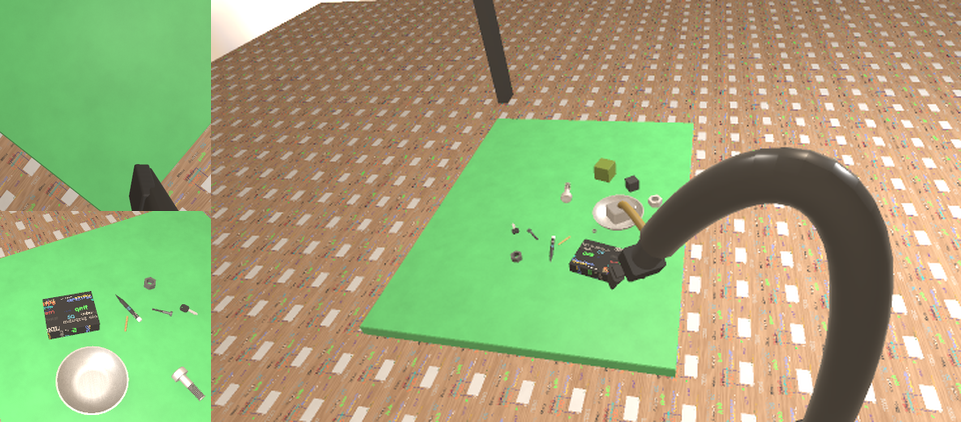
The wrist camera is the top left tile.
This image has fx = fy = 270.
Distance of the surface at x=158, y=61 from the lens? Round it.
Looks like 28 centimetres.
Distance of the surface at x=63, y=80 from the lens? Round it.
Looks like 28 centimetres.
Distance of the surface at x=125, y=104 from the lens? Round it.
Looks like 28 centimetres.
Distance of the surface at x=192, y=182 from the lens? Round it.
Looks like 105 centimetres.
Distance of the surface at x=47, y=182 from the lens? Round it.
Looks like 106 centimetres.
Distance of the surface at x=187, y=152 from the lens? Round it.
Looks like 105 centimetres.
